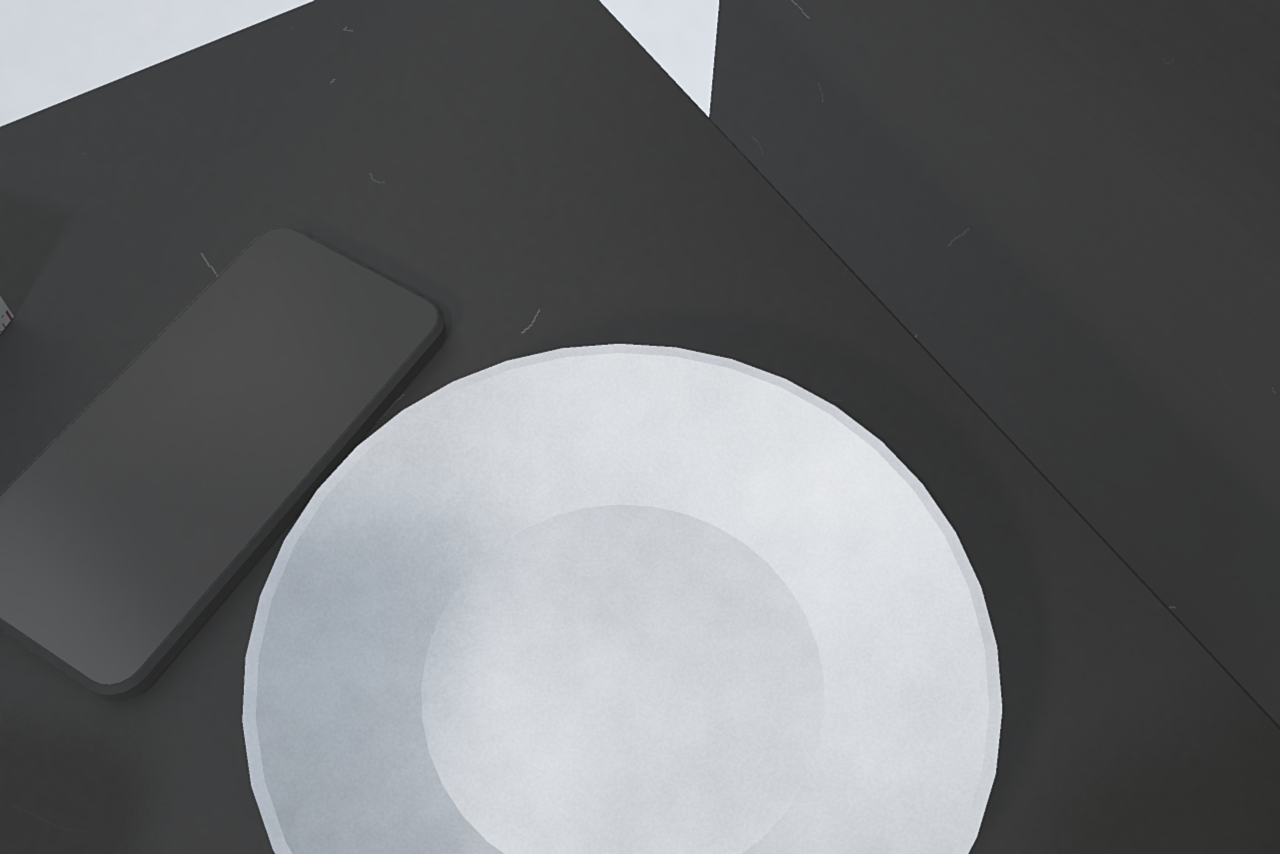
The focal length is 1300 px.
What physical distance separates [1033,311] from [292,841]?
35.1cm

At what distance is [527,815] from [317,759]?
0.05 metres

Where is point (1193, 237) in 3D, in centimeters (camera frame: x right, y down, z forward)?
(17.9, -6.1, 42.0)

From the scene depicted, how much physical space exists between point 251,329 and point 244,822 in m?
0.14

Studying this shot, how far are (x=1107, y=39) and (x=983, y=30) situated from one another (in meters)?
0.06

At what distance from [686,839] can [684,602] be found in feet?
0.20

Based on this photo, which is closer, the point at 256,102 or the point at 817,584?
the point at 817,584

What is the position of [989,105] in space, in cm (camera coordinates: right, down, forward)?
(12.8, -11.8, 47.5)

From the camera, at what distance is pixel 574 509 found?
350 millimetres

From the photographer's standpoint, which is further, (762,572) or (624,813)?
(762,572)

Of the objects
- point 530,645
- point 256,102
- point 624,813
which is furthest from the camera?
point 256,102

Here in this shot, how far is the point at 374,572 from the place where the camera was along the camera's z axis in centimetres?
32.9

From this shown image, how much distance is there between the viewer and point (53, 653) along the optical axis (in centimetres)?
32.2

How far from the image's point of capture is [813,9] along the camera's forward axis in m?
0.54

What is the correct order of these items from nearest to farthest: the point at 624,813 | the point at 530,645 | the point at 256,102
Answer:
the point at 624,813
the point at 530,645
the point at 256,102

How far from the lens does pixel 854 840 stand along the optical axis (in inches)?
11.71

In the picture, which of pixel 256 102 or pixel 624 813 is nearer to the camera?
pixel 624 813

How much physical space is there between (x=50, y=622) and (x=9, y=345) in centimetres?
9.7

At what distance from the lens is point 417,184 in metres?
0.41

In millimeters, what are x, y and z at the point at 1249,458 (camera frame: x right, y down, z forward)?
(210, 11, 447)

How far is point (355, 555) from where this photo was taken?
328 mm

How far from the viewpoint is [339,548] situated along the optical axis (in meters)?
0.33

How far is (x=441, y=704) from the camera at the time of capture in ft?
1.05
